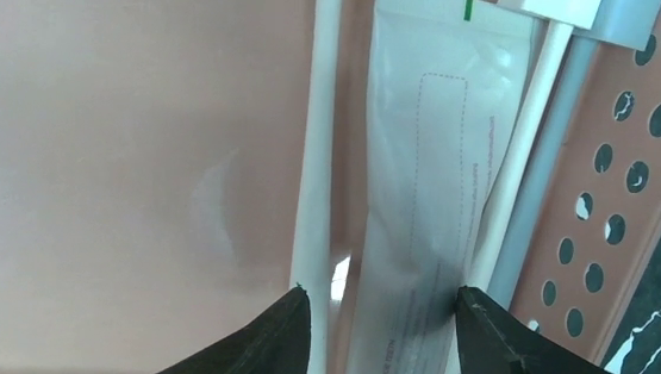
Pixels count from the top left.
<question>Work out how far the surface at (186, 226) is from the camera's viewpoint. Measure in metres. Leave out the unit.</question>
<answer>0.161</answer>
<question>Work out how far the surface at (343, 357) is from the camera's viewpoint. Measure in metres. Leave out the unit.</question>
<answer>0.178</answer>
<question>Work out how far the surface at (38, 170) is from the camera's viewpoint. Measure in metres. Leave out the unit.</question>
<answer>0.154</answer>
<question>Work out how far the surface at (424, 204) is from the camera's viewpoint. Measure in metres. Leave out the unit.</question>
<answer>0.139</answer>
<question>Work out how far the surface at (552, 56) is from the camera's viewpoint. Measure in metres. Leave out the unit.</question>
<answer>0.131</answer>
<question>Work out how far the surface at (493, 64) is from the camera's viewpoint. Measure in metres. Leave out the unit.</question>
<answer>0.135</answer>
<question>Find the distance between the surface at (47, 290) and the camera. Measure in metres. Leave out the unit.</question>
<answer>0.167</answer>
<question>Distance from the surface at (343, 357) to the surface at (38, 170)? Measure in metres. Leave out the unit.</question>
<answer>0.110</answer>
